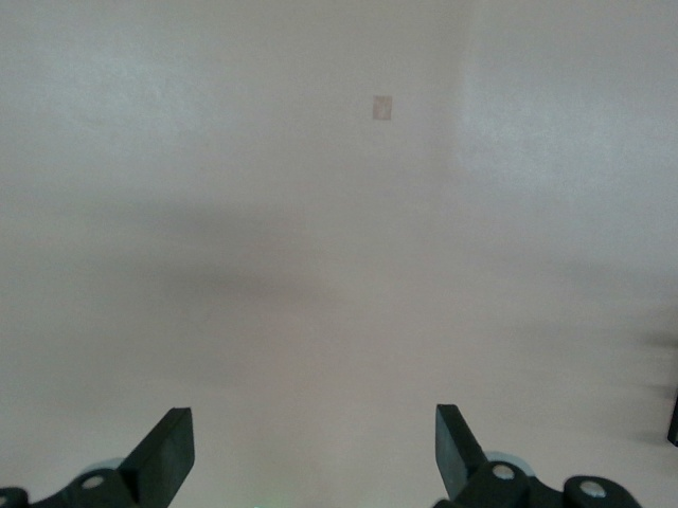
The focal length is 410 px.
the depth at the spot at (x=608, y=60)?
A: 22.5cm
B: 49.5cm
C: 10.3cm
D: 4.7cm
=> B
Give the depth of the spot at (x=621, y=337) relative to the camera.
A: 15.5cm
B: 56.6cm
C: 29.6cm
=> B
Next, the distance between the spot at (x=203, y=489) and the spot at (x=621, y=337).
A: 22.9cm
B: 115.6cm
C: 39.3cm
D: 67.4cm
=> D
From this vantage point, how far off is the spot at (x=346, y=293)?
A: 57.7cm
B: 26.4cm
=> A
